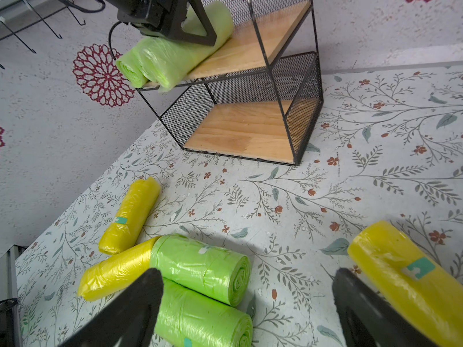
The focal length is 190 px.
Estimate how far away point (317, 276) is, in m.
0.220
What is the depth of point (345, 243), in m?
0.229
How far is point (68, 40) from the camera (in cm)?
54.0
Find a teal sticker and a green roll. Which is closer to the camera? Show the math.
Teal sticker: at (422, 266), depth ≈ 15.7 cm
Green roll: at (211, 270), depth ≈ 21.9 cm
Depths: 15.7 < 21.9
Closer to the camera: teal sticker
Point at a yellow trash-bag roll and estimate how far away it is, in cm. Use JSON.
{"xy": [119, 239], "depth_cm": 32.5}
